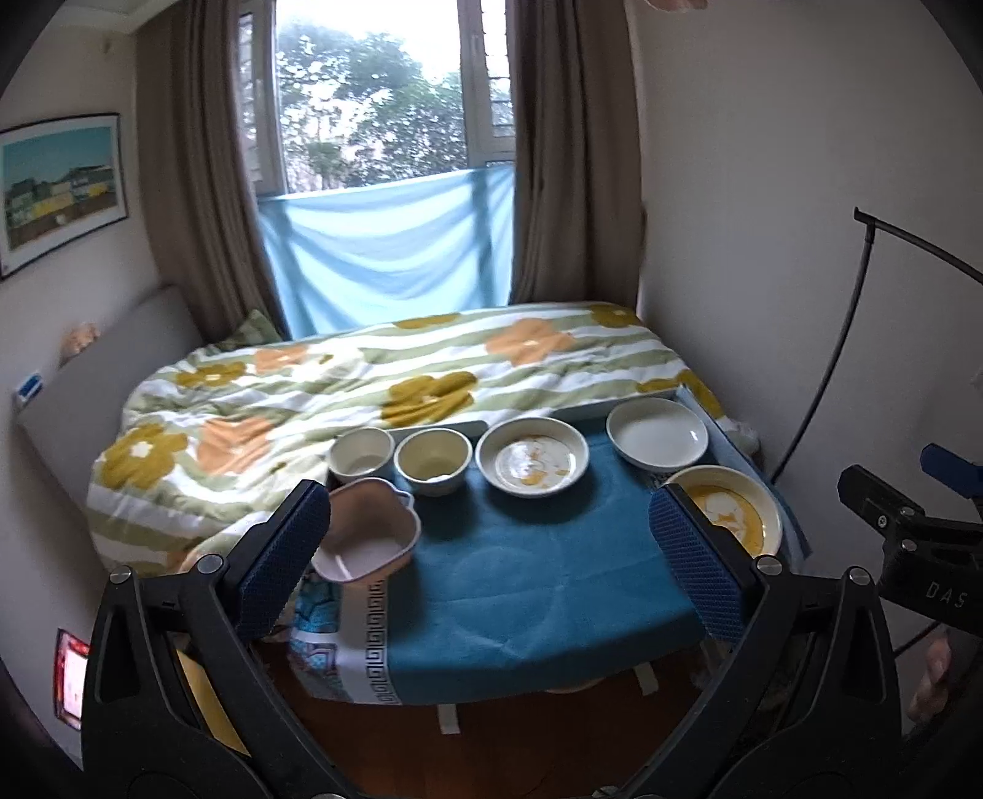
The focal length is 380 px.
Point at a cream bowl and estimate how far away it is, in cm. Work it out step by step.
Position in the image: (434, 460)
Edge pixels: (394, 462), (469, 462)
Size in the image = 469 - 394 = 75 px
Physical size: about 11.5 cm
Depth = focal length * physical size / size in the image = 380 * 11.5 / 75 = 58.3 cm
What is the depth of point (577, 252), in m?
1.565
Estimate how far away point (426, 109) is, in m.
1.353
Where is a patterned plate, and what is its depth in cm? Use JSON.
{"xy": [532, 456], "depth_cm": 60.0}
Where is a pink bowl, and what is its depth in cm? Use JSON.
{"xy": [367, 530], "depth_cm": 48.7}
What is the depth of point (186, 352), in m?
1.291
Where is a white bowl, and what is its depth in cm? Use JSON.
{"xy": [361, 453], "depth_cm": 60.3}
